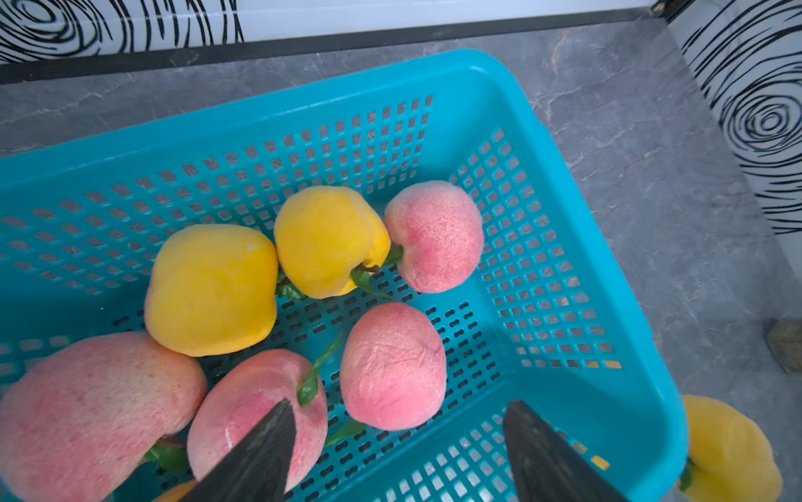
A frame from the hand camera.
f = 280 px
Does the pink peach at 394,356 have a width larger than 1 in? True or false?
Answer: True
